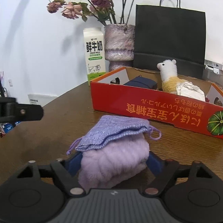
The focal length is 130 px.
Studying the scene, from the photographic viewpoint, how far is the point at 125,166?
0.11 meters

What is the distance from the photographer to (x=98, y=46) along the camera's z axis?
42.4 cm

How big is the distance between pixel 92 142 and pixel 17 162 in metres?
0.17

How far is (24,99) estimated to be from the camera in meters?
1.07

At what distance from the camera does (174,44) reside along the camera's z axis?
351 millimetres

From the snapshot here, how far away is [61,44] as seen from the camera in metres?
0.65

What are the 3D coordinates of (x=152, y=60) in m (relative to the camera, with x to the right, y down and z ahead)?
(0.140, -0.183, 0.409)

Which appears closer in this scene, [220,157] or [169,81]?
[220,157]

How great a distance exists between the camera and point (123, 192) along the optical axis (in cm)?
5.2

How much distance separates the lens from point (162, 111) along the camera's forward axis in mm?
231

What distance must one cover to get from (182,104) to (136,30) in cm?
33.1

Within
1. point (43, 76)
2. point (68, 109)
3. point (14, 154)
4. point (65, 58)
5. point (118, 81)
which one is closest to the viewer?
point (14, 154)

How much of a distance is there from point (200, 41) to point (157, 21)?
157 mm

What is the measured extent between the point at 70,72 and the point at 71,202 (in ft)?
2.50

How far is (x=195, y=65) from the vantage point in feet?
1.13

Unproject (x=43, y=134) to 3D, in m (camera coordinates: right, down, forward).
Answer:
(-0.141, 0.044, 0.234)

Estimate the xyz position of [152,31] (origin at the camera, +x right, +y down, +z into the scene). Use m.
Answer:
(0.136, -0.280, 0.364)

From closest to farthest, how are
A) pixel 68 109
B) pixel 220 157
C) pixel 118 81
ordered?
pixel 220 157, pixel 68 109, pixel 118 81

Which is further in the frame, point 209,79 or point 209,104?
point 209,79

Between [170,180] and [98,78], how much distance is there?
0.902 feet

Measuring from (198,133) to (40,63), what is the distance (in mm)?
969

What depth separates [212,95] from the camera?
307 mm

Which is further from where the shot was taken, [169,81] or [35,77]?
[35,77]
